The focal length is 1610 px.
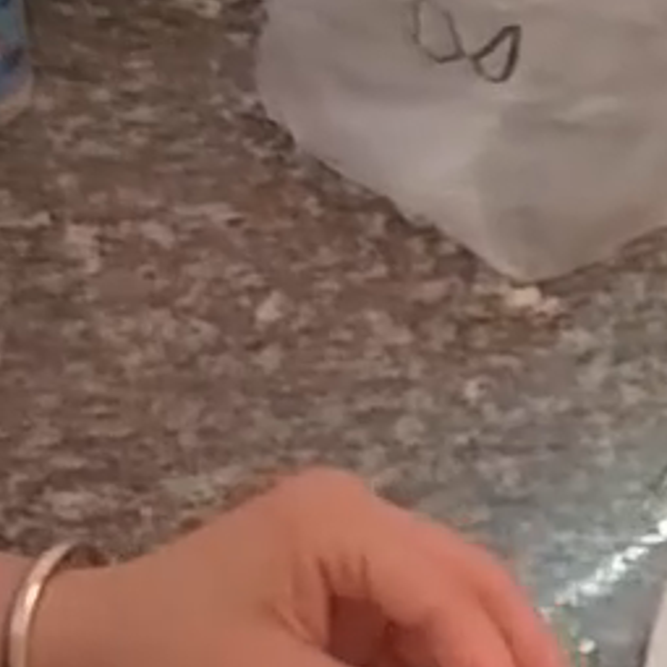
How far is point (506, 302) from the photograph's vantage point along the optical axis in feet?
1.810

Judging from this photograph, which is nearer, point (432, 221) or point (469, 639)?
point (469, 639)

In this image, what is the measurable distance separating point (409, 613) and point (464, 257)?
0.684 feet

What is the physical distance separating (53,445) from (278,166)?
0.443 feet

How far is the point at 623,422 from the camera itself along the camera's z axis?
52.6cm

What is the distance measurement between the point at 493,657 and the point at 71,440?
19.4 cm

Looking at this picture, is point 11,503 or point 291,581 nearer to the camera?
point 291,581

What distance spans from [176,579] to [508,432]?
0.166 metres

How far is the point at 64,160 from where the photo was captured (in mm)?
586

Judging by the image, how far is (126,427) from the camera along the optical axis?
1.707ft

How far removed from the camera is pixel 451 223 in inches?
22.13

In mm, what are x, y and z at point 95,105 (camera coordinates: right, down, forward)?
(-89, -85, 601)

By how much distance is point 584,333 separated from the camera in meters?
0.545

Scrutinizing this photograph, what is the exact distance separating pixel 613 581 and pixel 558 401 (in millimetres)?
66

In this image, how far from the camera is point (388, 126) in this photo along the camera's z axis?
568 mm

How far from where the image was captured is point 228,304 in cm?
55.0

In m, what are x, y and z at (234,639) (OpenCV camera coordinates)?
(-0.023, 0.070, 0.376)

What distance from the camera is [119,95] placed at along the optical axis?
0.603 metres

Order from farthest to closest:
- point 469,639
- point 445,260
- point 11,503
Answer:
point 445,260 → point 11,503 → point 469,639

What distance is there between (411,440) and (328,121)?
125 millimetres

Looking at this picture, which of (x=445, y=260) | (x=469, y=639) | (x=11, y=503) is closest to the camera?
(x=469, y=639)

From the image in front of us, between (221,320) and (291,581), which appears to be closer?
(291,581)

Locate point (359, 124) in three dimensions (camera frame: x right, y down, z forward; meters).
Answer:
(0.009, -0.074, 0.571)
